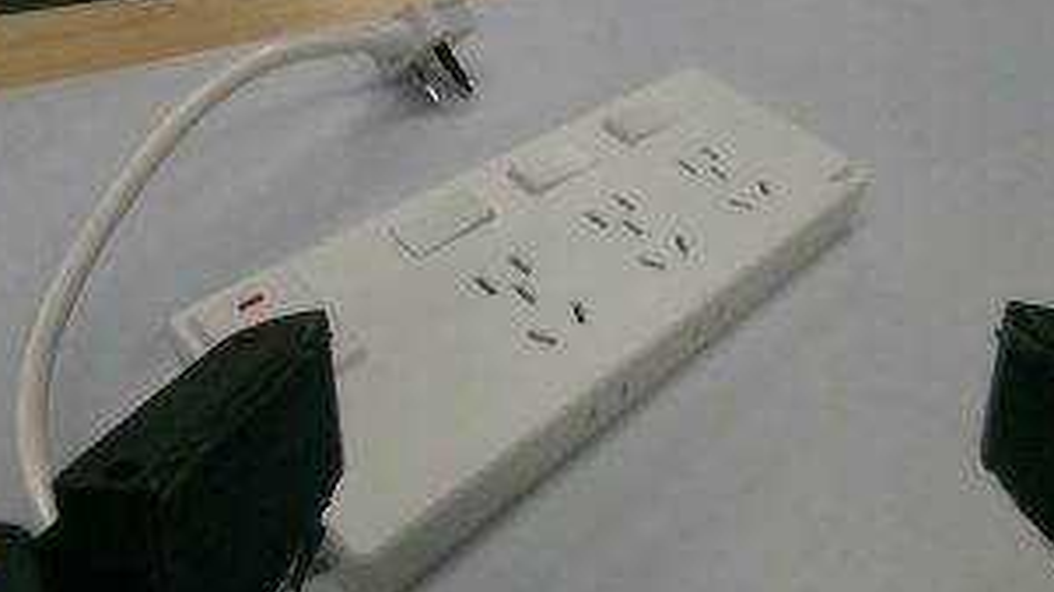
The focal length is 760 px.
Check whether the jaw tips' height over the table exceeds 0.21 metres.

No

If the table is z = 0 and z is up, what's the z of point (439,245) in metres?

0.026

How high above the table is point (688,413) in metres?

0.000

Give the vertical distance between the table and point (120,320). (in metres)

0.000

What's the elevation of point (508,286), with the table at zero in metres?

0.025

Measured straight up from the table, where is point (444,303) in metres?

0.025

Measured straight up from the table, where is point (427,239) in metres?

0.026

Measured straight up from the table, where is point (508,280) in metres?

0.026

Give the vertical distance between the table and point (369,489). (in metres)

0.025

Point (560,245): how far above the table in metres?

0.026

